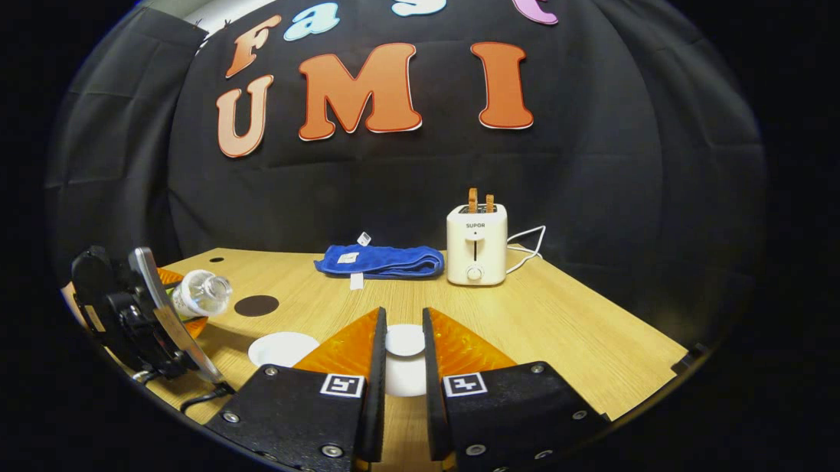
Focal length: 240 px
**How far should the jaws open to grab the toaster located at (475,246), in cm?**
11.2 cm.

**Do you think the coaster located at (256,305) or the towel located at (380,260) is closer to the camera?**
The coaster.

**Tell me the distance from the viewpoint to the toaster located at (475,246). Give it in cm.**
41.5 cm.

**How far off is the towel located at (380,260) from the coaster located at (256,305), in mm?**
304 mm.

